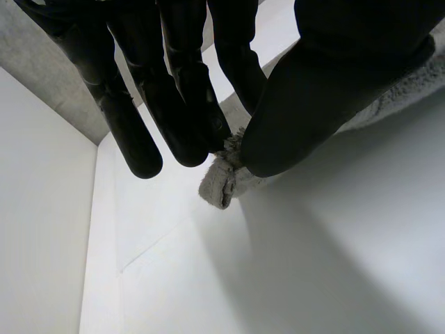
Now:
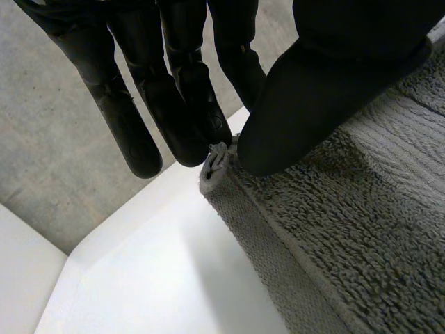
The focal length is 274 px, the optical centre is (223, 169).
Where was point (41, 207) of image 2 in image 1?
[77, 113]
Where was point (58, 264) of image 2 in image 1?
[92, 152]
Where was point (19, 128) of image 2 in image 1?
[59, 58]
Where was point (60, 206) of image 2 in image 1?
[89, 113]
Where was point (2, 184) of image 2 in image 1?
[51, 97]
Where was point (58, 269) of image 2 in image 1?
[95, 152]
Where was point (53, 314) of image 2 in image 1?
[103, 168]
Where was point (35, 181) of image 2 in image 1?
[72, 96]
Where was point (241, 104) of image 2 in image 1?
[211, 43]
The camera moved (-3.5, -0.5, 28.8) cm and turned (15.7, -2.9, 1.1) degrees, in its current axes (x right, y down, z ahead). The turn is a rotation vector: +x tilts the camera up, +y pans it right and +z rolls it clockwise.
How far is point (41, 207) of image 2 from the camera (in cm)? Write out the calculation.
In image 1: (77, 113)
Lens distortion: small
Corrected for the turn = (77, 113) rotated by (-15.7, 2.9, -1.1) degrees = (96, 192)
Disparity in x = 96 - 41 = 55 px
Pixels from centre = 96 - 223 = -127 px
Depth = (focal length · move right - pixels from centre · move ahead) / disparity = (274 · (-3.5) - (-127) · 28.8) / 55 = (-959 - (-3657.6)) / 55 = 2698.6 / 55 = 49.1 cm
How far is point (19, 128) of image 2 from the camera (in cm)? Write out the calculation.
In image 1: (59, 58)
Lens distortion: small
Corrected for the turn = (59, 58) rotated by (-15.7, 2.9, -1.1) degrees = (86, 143)
Disparity in x = 86 - 19 = 67 px
Pixels from centre = 86 - 223 = -137 px
Depth = (focal length · move right - pixels from centre · move ahead) / disparity = (274 · (-3.5) - (-137) · 28.8) / 67 = (-959 - (-3945.6)) / 67 = 2986.6 / 67 = 44.6 cm
